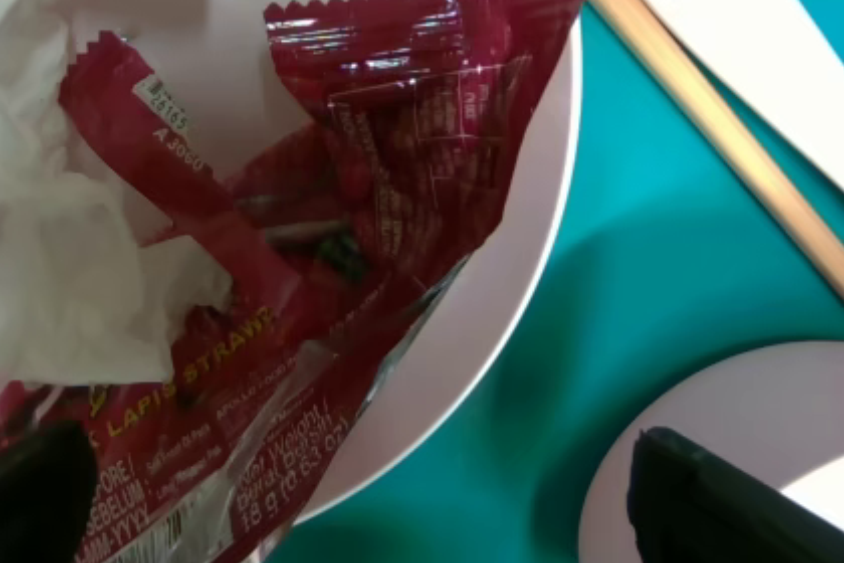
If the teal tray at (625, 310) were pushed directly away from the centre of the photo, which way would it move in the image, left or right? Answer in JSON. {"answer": "right"}
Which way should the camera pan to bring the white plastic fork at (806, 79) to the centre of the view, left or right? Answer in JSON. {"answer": "right"}
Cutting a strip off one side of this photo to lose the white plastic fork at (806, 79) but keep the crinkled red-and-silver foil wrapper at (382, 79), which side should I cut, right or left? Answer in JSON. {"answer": "right"}
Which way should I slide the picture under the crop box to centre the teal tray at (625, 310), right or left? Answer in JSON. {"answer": "left"}
